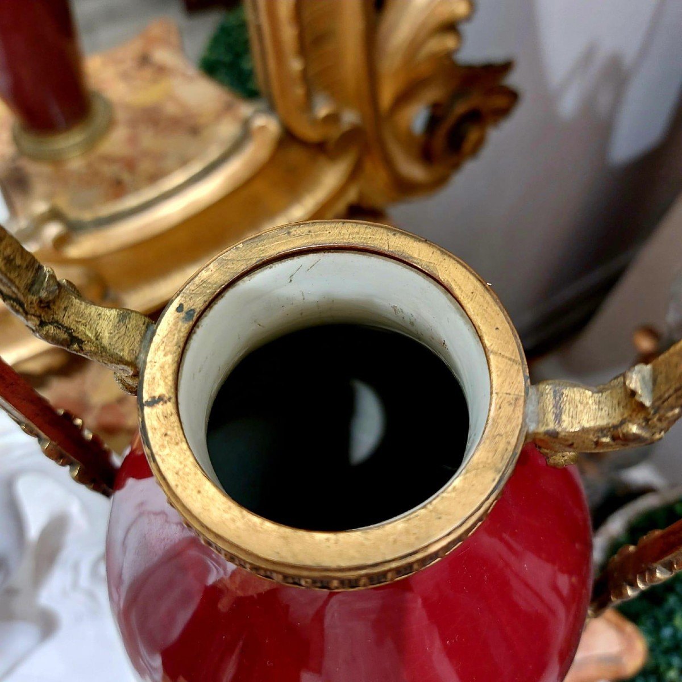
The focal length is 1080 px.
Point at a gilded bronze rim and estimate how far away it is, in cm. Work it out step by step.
Pixel: (345, 545)
Edges: (144, 444), (523, 403)
Size in pixels = √((523 - 144)² + (444 - 403)²) = 381 px
Physical size ≈ 11.0 cm
Distance from the camera = focal length × physical size / size in pixels = 1080 × 11.0 / 381 = 31.2 cm
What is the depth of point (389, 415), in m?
0.380
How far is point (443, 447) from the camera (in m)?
0.358
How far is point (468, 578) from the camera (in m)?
0.342
